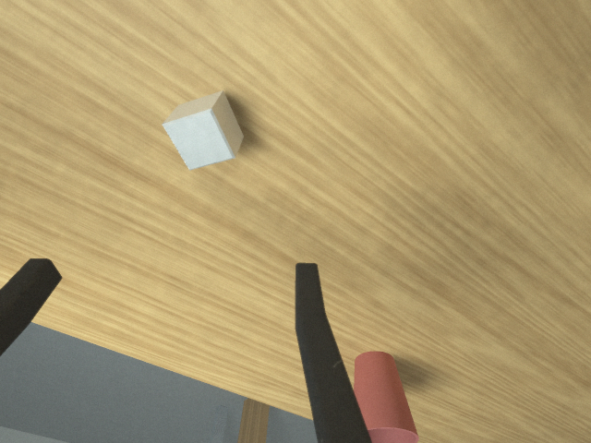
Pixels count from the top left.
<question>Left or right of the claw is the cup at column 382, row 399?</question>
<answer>Confirmed: right.</answer>
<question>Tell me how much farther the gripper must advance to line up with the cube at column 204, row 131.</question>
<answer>3.3 in ahead.</answer>
